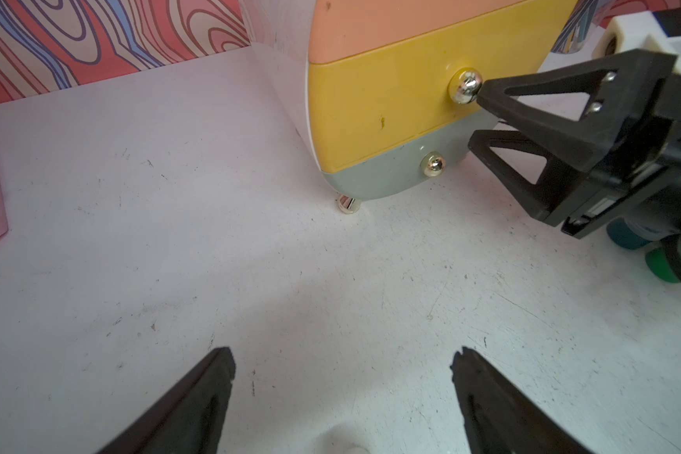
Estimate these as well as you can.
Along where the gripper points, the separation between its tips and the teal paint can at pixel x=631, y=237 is 16.3 cm.
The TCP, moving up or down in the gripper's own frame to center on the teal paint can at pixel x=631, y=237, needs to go 5.0 cm down.
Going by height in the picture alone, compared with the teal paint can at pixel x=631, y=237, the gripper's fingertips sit lower.
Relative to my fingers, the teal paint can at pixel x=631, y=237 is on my right.
